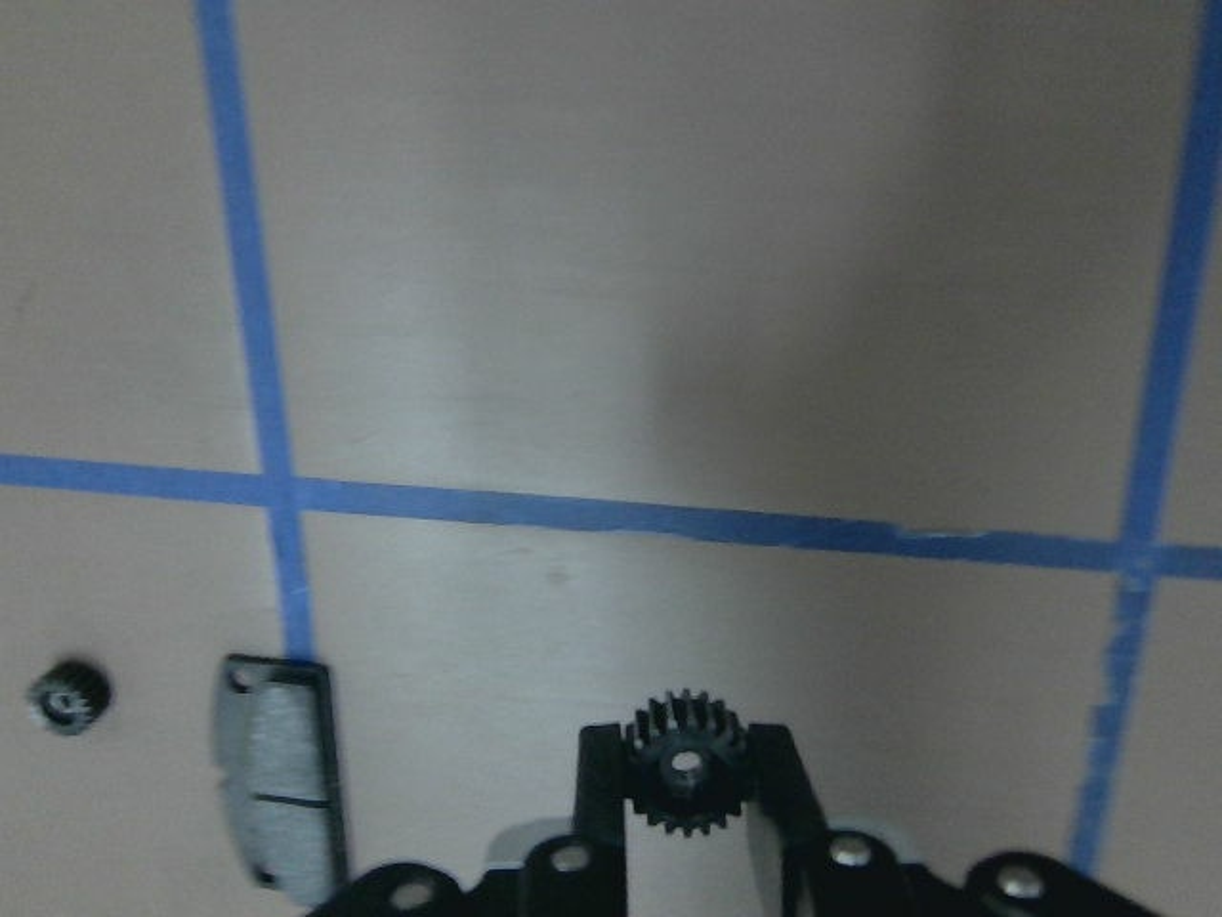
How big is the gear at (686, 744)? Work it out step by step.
Actual size ≈ 2.3 cm
Endpoints: (682, 692), (695, 829)
Apparent size = √((695 - 682)² + (829 - 692)²) = 138 px
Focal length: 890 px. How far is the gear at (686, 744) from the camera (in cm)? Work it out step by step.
Depth = focal length × actual size / apparent size = 890 × 2.3 / 138 = 14.8 cm
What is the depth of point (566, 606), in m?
0.244
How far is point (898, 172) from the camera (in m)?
0.202
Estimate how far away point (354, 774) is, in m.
0.264
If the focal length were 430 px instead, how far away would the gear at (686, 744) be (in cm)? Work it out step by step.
Depth = focal length × actual size / apparent size = 430 × 2.3 / 138 = 7.2 cm
